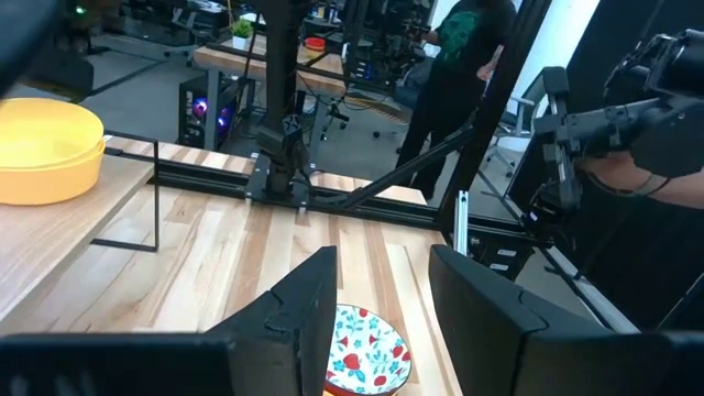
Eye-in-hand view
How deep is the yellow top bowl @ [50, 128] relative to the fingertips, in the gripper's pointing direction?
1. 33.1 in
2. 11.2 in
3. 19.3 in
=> 2
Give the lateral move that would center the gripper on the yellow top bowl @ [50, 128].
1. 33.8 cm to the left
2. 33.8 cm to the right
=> 1
